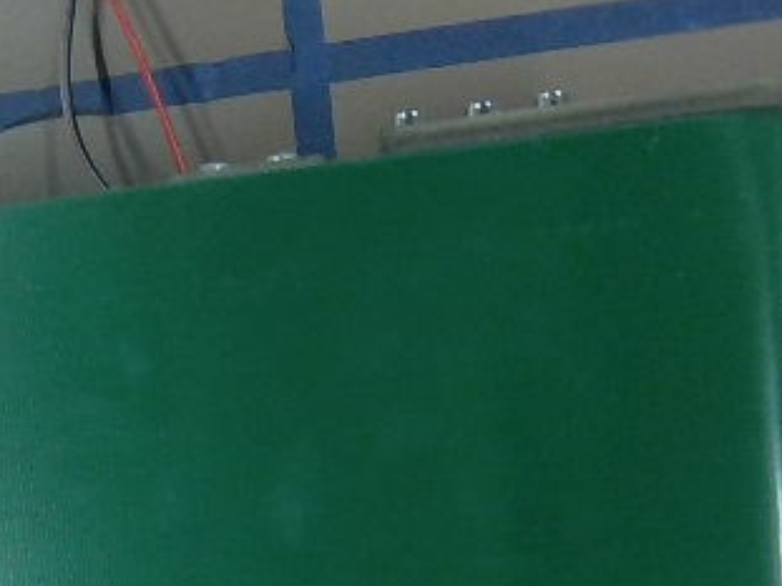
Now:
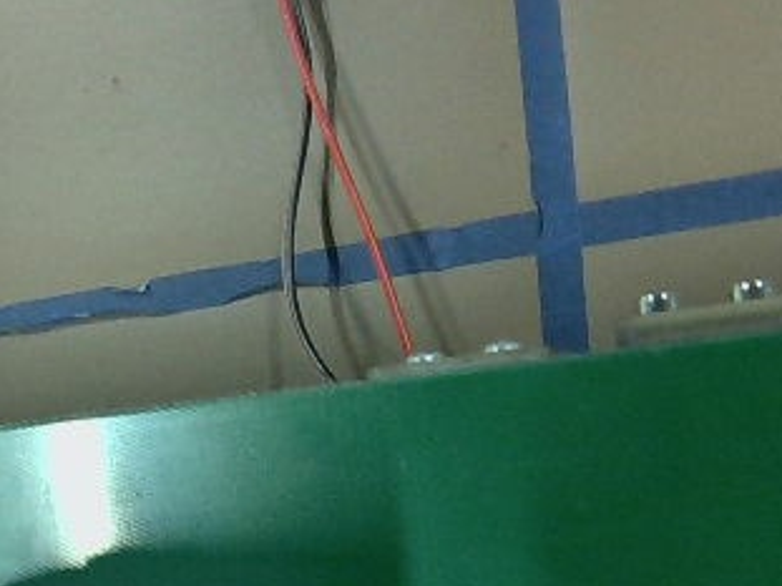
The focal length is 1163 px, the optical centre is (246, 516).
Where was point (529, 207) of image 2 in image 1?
[283, 45]
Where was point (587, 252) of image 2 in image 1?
[334, 88]
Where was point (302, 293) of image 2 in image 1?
[80, 120]
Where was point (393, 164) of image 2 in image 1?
[159, 1]
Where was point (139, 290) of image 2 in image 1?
out of view
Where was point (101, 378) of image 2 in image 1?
out of view
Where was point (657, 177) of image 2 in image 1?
[392, 22]
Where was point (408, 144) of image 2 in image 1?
out of view
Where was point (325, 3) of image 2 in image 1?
out of view
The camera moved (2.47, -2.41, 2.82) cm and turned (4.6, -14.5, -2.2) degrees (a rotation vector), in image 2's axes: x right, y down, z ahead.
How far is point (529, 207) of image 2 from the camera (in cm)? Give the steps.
In image 1: (283, 45)
Lens distortion: small
Without the rotation = (283, 45) rotated by (-4.6, 14.5, 2.2) degrees = (598, 141)
Shift in x = 598 - 529 = 69 px
Pixels from centre = 598 - 246 = 352 px
Depth = (focal length * move right - pixels from centre * move ahead) / shift = (1163 * 2.47 - 352 * 2.82) / 69 = (2872.61 - 992.64) / 69 = 1879.97 / 69 = 27.2 cm
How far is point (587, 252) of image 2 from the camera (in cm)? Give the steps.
In image 1: (334, 88)
Lens distortion: small
Without the rotation = (334, 88) rotated by (-4.6, 14.5, 2.2) degrees = (652, 181)
Shift in y = 181 - 252 = -71 px
Pixels from centre = 181 - 516 = -335 px
Depth = (focal length * move down - pixels from centre * move ahead) / shift = (1163 * (-2.41) - (-335) * 2.82) / (-71) = (-2802.83 - (-944.7)) / (-71) = -1858.13 / (-71) = 26.2 cm
